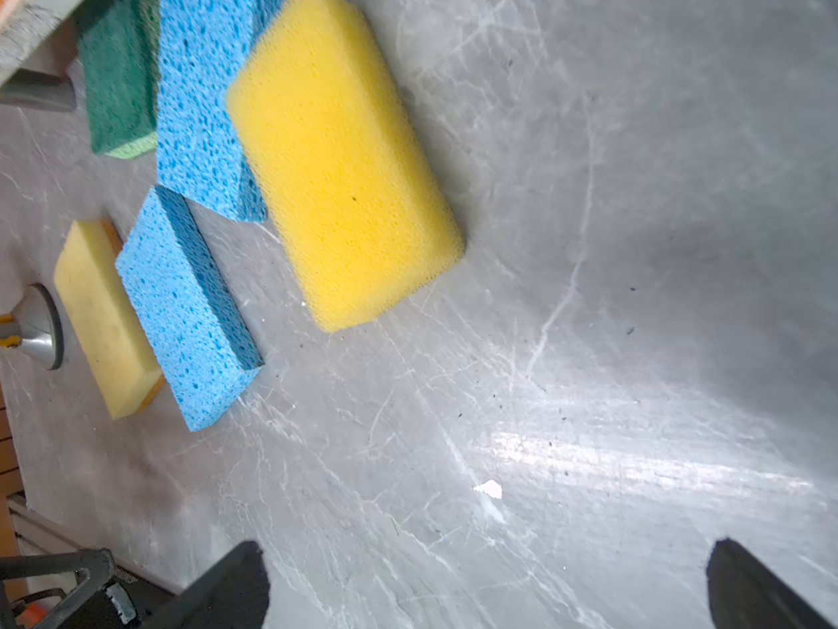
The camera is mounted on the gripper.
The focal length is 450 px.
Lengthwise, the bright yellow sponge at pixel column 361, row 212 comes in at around 113 mm.
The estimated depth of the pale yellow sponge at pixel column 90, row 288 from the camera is 304 mm.
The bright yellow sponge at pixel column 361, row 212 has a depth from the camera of 167 mm.
